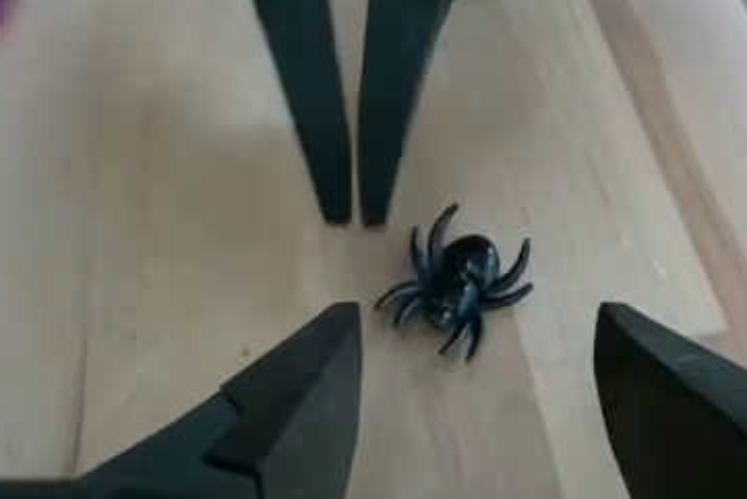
Along where the gripper points, the separation between its tips and the black spider near (460,286) is 3.1 centimeters.
With respect to the gripper tips, the lateral displacement of the black spider near (460,286) is 0.4 centimeters left.
